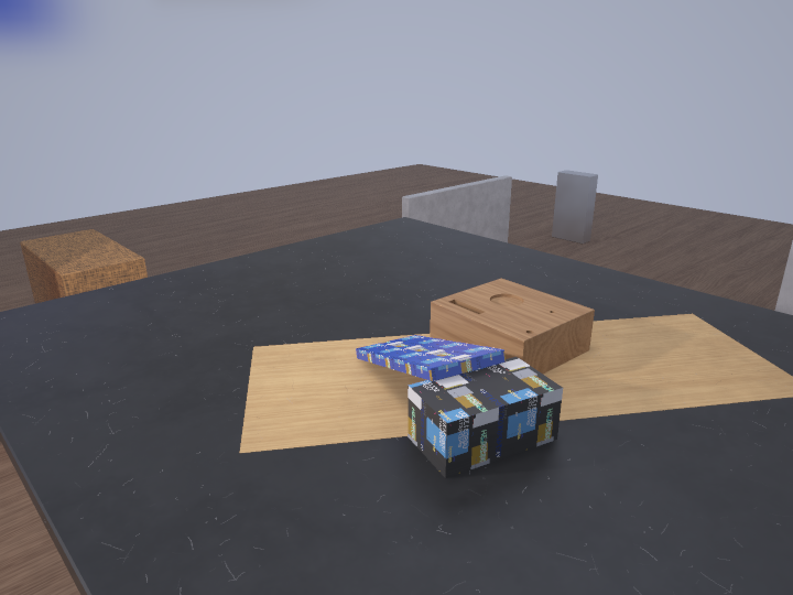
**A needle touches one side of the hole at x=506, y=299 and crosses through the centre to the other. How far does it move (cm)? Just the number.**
4.4

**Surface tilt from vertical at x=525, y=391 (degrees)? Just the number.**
89

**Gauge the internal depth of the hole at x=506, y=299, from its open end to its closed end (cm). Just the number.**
0.5

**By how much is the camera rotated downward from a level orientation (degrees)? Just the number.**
22

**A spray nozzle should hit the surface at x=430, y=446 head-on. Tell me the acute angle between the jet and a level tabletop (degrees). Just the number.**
0

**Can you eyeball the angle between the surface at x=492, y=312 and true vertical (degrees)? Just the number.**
90

